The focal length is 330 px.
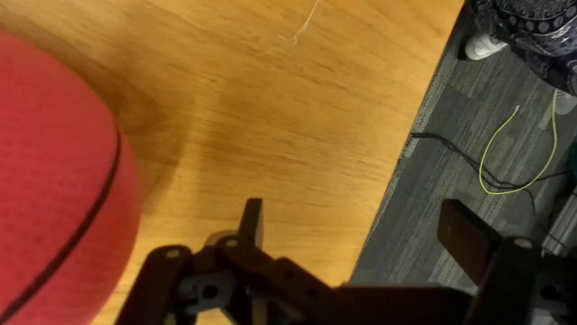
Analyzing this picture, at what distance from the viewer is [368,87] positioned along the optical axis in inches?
8.43

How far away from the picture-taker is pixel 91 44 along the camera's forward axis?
0.499 ft

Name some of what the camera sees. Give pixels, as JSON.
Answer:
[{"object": "red ball", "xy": [58, 180]}]

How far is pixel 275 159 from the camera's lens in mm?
205

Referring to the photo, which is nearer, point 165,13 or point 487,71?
point 165,13

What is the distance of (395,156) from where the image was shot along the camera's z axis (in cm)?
24.1

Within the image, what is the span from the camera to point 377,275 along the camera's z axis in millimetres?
1664

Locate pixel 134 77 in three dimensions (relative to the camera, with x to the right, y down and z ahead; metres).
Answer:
(-0.077, -0.043, 0.162)

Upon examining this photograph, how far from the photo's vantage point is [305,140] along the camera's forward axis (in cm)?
20.9

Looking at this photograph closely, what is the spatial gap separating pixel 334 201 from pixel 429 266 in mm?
1800

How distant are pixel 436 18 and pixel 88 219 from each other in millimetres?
226

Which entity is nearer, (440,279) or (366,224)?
(366,224)

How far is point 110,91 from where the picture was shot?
161 mm

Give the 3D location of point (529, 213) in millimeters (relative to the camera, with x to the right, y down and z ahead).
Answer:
(1424, 290, 1967)

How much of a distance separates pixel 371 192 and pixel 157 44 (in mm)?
169

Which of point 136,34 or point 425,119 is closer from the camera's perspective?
point 136,34

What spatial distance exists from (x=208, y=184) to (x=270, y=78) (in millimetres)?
71

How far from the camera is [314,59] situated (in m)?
0.194
